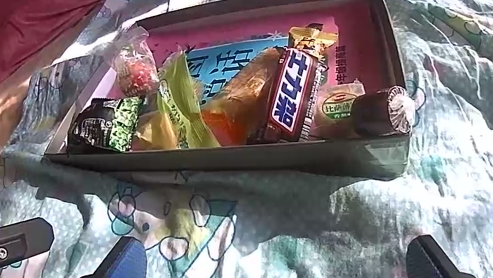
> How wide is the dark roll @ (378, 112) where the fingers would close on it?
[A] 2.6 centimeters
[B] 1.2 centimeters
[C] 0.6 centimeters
[A] 2.6 centimeters
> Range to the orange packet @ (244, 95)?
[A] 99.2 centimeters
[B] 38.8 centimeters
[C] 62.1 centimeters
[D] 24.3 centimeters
[D] 24.3 centimeters
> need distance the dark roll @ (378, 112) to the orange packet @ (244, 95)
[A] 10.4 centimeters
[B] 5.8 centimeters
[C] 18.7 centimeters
[A] 10.4 centimeters
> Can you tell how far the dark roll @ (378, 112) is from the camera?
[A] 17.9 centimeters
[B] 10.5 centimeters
[A] 17.9 centimeters
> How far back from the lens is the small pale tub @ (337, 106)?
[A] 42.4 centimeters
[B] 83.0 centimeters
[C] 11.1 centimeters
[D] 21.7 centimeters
[D] 21.7 centimeters
